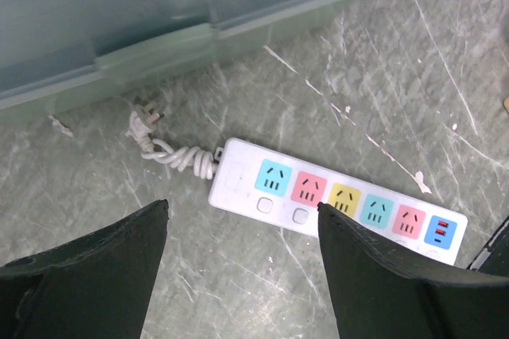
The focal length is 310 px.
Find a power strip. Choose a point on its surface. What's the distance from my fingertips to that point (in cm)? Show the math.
Where the fingertips would meet: pixel (241, 207), depth ≈ 14.9 cm
Power strip: pixel (271, 187), depth ≈ 33.7 cm
Ahead = object depth - fingertip depth = 33.7 - 14.9 = 18.8 cm
Right of the fingertips ≈ 2.4 cm
Down from the fingertips ≈ 0.0 cm
Distance = √(ahead² + right² + down²) = √(18.8² + 2.4² + 0.0²) = 19.0 cm
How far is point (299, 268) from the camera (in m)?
0.38
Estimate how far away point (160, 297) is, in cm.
36.2
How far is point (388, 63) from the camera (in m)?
0.38
